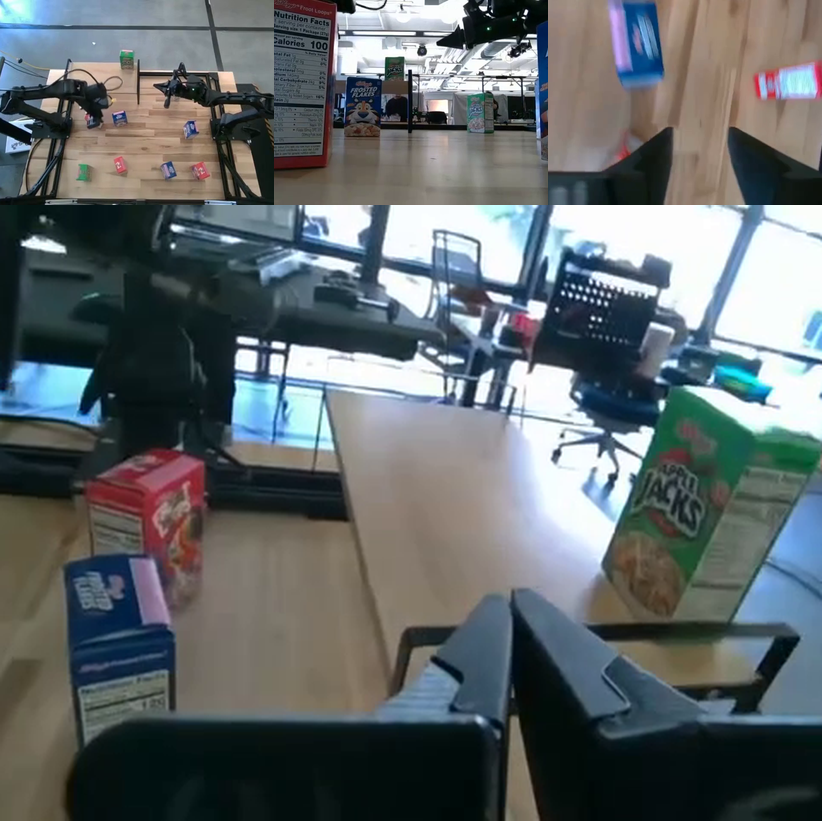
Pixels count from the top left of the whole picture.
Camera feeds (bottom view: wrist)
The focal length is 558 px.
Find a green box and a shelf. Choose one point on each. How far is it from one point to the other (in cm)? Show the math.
Green box: pixel (707, 505), depth ~ 26.5 cm
Shelf: pixel (450, 486), depth ~ 41.7 cm
Difference in the image plane ~ 12.6 cm
Depth difference = 41.7 - 26.5 = 15.2 cm
Straight-line distance = sqrt(difference in the image plane**2 + depth difference**2) = sqrt(12.6**2 + 15.2**2) = 19.7 cm
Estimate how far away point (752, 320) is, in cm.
418.1
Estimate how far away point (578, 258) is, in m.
2.12
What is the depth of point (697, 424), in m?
0.28
